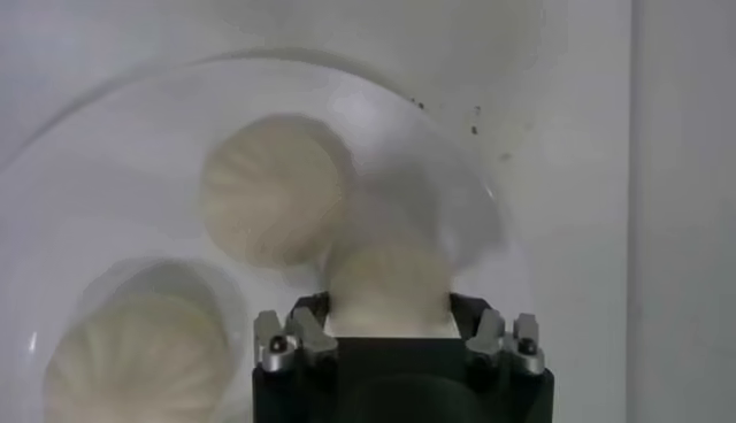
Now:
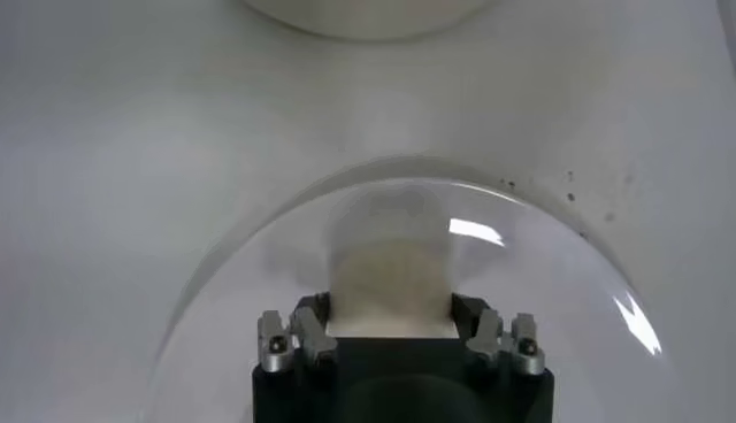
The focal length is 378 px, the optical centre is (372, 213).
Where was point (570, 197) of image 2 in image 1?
[474, 130]
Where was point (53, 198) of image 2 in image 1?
out of view
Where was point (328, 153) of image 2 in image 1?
[230, 30]
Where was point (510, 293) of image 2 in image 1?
[400, 210]
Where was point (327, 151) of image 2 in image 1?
[229, 27]
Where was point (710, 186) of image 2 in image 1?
[594, 146]
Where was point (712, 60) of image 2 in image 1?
[618, 33]
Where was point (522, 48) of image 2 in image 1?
out of view
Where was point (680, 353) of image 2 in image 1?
[541, 288]
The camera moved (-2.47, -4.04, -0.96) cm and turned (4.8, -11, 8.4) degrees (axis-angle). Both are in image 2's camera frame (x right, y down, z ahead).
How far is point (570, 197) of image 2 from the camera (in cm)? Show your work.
Match in image 1: (474, 130)
Lens distortion: small
Corrected for the turn = (474, 130) rotated by (-4.8, 11, -8.4) degrees = (542, 138)
Disparity in y = 138 − 197 = -59 px
Pixels from centre = 138 − 213 = -75 px
Depth = (focal length × move down − pixels from centre × move ahead) ÷ disparity = (378 × (-4.04) − (-75) × (-0.96)) ÷ (-59) = (-1527.12 − 72) ÷ (-59) = -1599.12 ÷ (-59) = 27.1 cm
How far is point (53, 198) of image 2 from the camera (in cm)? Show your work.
Match in image 1: out of view, so can't triangulate
Depth by eye ≈ 24.5 cm
